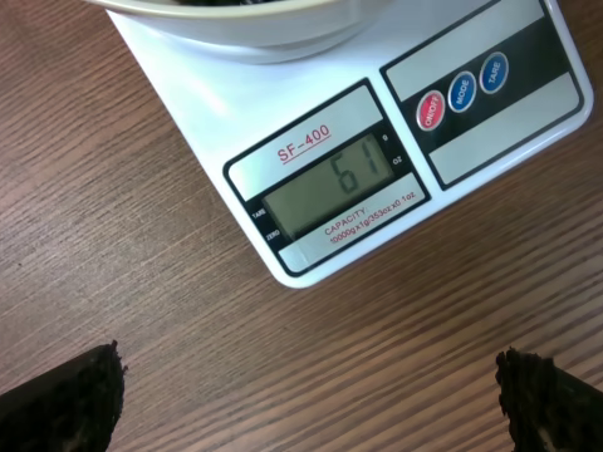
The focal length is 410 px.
what in-plane offset gets the end effector aligned with the scale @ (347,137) in the wrist cam view
Measure in centimetres. A rough figure will do. right: 1 centimeter, up: 3 centimeters
what in-plane offset gets the end effector aligned with the display in the wrist cam view
Measure in centimetres. A rough figure will do. right: 1 centimeter, up: 2 centimeters
how far ahead of the gripper tips is the display along its axis
Measure in centimetres. A rough figure will do. 9 centimeters
Going 5 centimeters along the direction the fingers point: short of the scale still? yes
